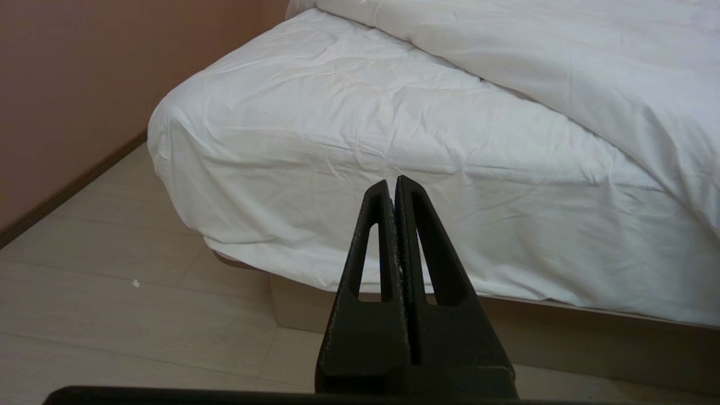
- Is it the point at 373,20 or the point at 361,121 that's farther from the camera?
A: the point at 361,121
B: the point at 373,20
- B
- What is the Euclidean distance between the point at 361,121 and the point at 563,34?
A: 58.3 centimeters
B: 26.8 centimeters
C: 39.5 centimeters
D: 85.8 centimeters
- C
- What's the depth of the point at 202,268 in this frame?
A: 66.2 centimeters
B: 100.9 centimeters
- B
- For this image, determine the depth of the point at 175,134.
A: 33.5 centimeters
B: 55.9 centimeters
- B
